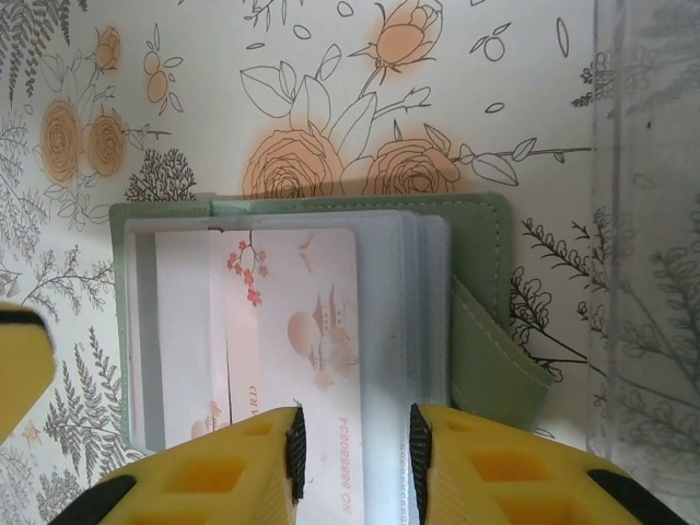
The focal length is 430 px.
What distance separates the spot at column 172, row 81 from the spot at column 228, row 240, in m?

Approx. 0.071 metres

Estimate how far the spot at column 281, row 238 lies from the spot at column 53, row 186 in the physical scene. I need it in m.

Approx. 0.165 metres

Which of the spot at column 520, row 386 or the spot at column 172, row 81 is the shorter distance from the camera?

The spot at column 520, row 386

How far is the spot at column 461, row 213 located from the spot at column 490, row 68, in m?

Approx. 0.035 metres

Depth of the spot at column 490, row 68 from the viewer, in m?

Approx. 0.100 metres

Give me the range from the camera to the spot at column 228, row 240. I need it in m.

Approx. 0.138 metres

